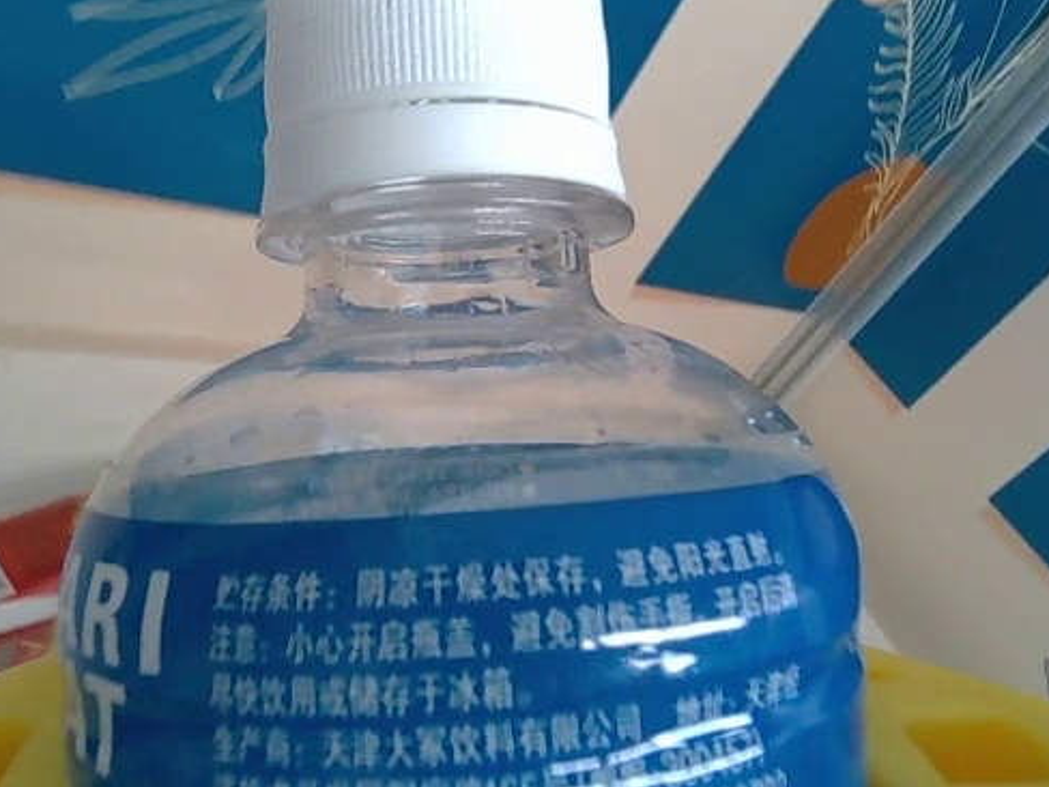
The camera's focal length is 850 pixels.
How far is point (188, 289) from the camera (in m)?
0.597
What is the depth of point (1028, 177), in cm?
76.2
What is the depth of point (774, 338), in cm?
92.1
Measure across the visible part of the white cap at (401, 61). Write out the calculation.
True span ≈ 3.4 cm
Edge pixels: (265, 69), (605, 50)
Span in pixels = √((605 − 265)² + (69 − 50)²) = 341 px
